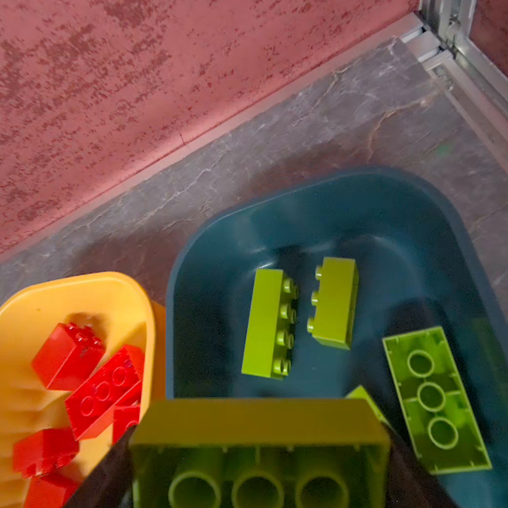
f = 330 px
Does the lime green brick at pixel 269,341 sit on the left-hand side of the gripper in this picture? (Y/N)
N
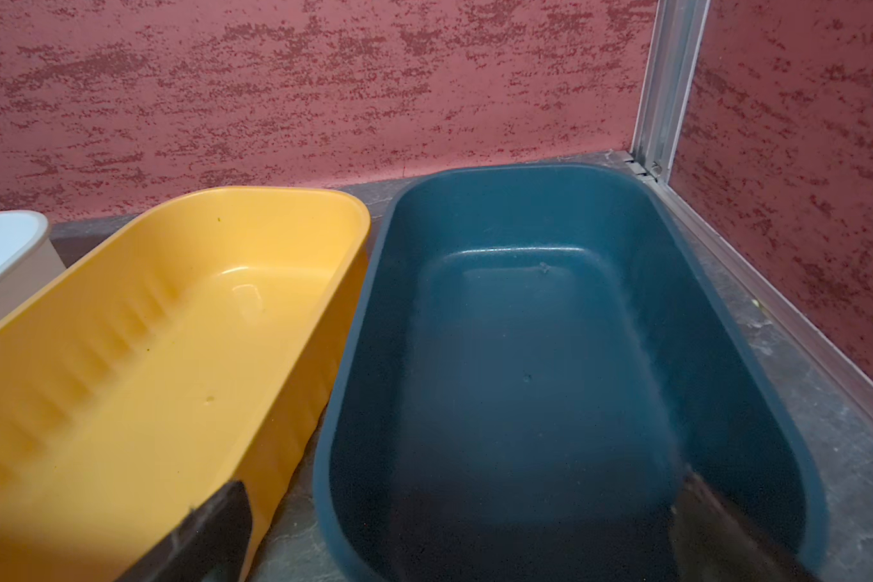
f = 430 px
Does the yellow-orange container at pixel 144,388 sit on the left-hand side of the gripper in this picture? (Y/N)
Y
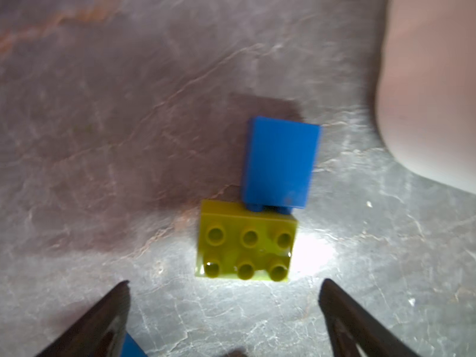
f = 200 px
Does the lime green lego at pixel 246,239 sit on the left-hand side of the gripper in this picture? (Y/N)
N
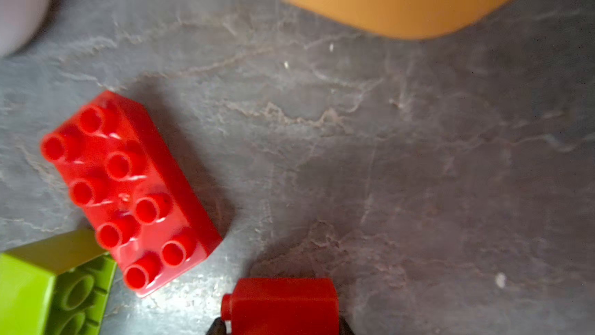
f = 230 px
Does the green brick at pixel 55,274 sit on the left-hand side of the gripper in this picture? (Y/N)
Y
